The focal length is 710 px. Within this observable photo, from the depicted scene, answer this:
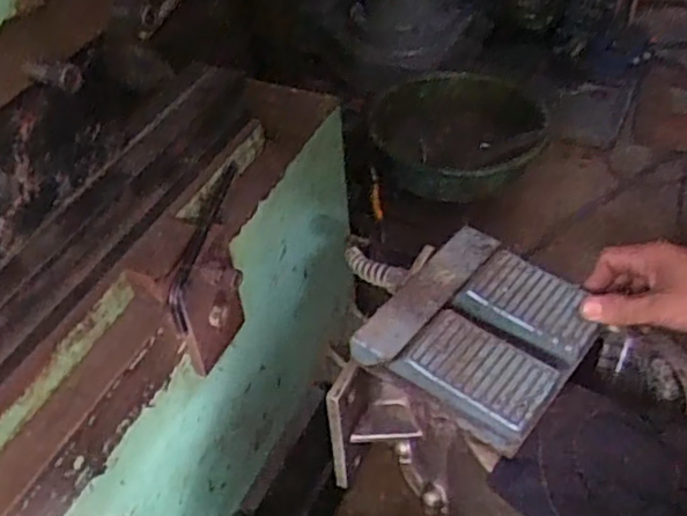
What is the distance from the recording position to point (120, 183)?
1.940ft

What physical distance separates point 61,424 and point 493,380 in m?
0.329

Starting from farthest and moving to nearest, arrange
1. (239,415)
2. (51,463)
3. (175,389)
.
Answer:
1. (239,415)
2. (175,389)
3. (51,463)

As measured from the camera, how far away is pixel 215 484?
0.789 meters

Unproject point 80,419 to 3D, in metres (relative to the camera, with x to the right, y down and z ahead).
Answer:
(-0.205, 0.125, 0.552)

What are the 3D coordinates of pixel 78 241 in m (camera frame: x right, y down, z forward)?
(-0.210, -0.013, 0.561)

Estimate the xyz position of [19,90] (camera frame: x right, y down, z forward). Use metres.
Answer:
(-0.212, -0.109, 0.464)

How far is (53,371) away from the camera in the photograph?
54.5 cm

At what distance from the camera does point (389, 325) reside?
592 millimetres

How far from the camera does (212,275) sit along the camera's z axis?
2.072ft

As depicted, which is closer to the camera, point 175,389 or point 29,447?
point 29,447

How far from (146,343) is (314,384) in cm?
33.8

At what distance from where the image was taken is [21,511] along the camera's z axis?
19.65 inches

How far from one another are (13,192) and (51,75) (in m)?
0.089

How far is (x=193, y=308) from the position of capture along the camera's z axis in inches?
24.97

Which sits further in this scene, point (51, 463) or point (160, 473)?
point (160, 473)

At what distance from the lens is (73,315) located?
22.03 inches

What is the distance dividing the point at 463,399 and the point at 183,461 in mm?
326

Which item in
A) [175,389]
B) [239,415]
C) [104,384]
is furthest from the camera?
[239,415]

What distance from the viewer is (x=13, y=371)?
51.8 cm

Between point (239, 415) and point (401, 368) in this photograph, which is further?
point (239, 415)

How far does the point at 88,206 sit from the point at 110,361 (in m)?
0.127

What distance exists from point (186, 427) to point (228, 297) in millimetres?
149
